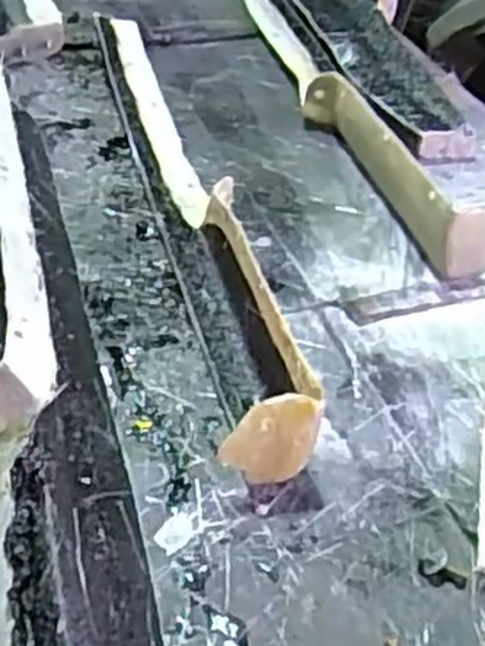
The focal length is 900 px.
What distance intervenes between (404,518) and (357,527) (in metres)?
0.03

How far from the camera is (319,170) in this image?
98.4cm

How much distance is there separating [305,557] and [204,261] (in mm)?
307

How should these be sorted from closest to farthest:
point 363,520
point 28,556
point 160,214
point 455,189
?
1. point 28,556
2. point 363,520
3. point 160,214
4. point 455,189

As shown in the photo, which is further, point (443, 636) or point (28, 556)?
point (443, 636)

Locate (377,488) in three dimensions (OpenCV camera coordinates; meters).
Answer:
(0.096, 0.116, 0.659)

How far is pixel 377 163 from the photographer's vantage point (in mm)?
913

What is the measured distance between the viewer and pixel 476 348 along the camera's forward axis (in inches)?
30.49

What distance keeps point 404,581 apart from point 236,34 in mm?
855

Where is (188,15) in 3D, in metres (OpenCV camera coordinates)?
(-0.077, -0.441, 1.252)

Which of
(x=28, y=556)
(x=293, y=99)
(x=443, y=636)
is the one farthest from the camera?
(x=293, y=99)

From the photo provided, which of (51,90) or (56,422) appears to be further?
(51,90)

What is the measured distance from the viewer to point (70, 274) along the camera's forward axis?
763 millimetres

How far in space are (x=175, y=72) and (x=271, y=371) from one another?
55.7 centimetres

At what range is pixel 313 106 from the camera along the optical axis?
3.383 ft

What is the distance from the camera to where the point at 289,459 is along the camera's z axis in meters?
0.63

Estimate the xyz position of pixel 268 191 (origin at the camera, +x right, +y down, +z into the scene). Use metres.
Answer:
(0.028, -0.138, 0.936)

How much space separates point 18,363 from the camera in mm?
569

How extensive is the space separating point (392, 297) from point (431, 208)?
87 mm

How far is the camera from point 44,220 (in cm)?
78.9

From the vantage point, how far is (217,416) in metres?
0.69

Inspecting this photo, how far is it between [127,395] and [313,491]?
15.9cm

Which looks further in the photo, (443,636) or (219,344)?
(219,344)
